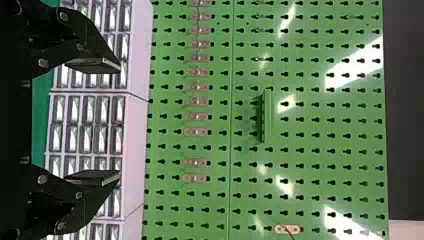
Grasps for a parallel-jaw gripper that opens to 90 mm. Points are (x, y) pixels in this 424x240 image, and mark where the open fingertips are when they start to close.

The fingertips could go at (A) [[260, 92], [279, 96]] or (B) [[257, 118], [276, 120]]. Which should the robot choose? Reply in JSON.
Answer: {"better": "B", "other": "off_balance"}

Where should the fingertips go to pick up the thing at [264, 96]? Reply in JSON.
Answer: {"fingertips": [[258, 116], [275, 117]]}

